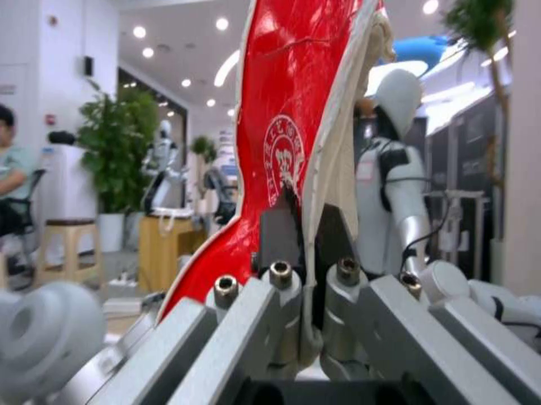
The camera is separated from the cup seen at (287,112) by 0.5 ft.
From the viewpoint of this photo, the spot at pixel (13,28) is 10.8 ft away.
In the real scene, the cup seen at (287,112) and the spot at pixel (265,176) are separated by 0.1 ft, point to point.
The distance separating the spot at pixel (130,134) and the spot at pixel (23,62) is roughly 4.1 ft.
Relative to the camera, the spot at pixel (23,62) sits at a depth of 10.7 ft.
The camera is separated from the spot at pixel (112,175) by 11.4 ft.
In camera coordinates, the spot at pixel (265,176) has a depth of 0.5 ft.
